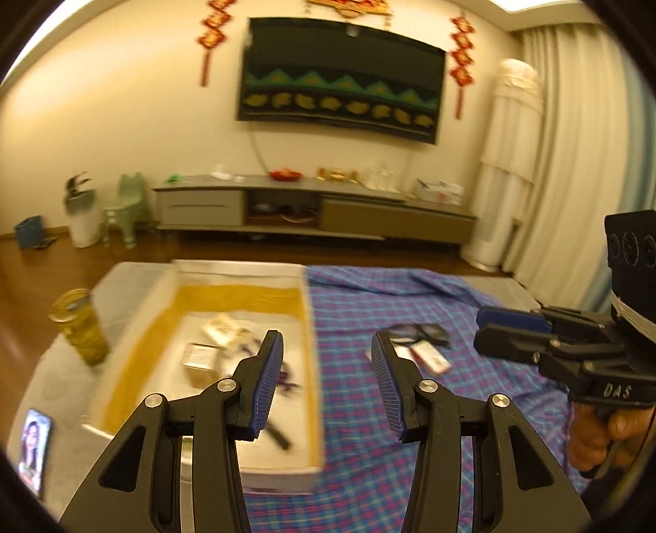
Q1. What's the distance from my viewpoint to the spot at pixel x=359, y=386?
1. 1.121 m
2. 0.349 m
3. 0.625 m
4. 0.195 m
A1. 2. 0.349 m

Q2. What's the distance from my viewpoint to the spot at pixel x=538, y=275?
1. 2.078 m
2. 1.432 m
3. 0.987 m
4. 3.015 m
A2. 2. 1.432 m

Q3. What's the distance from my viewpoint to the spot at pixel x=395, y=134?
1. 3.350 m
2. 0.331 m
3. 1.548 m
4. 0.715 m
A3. 3. 1.548 m

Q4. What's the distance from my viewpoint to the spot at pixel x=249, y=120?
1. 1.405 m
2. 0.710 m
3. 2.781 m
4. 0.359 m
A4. 1. 1.405 m

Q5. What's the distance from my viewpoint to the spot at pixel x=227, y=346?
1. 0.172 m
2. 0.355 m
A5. 2. 0.355 m

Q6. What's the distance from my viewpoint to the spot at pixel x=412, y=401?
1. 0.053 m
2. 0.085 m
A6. 2. 0.085 m

